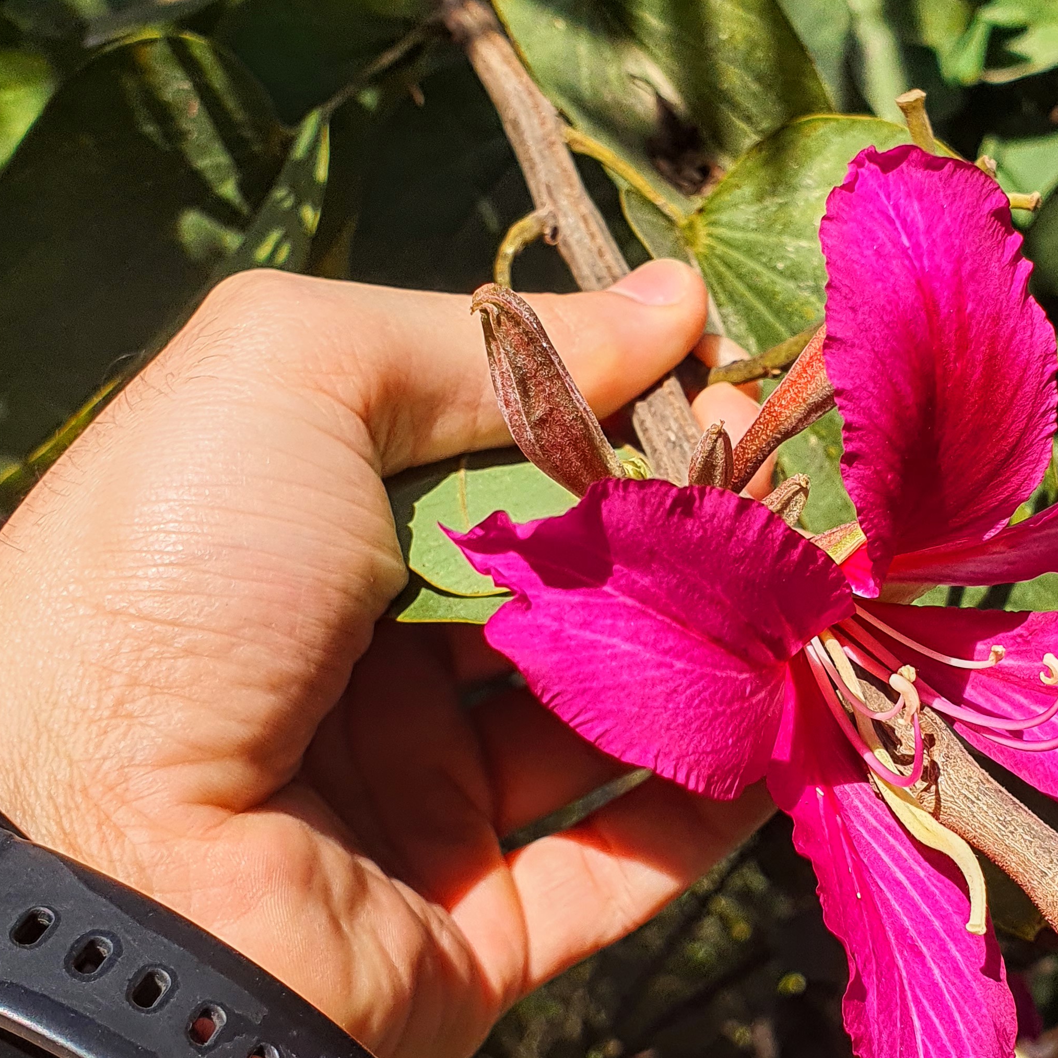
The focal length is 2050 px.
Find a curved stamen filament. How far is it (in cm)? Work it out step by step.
Location: (898, 792)
Edges: (832, 634), (983, 935)
Span in the image = √((983 - 832)² + (935 - 634)²) = 337 px
Actual span ≈ 4.2 cm
Distance from the camera = focal length · actual span / span in the image = 2050 · 4.2 / 337 = 25.5 cm
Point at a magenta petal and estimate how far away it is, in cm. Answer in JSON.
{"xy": [906, 996], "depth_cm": 25.3}
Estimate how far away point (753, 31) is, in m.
0.314
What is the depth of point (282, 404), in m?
0.287
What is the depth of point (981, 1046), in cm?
25.3
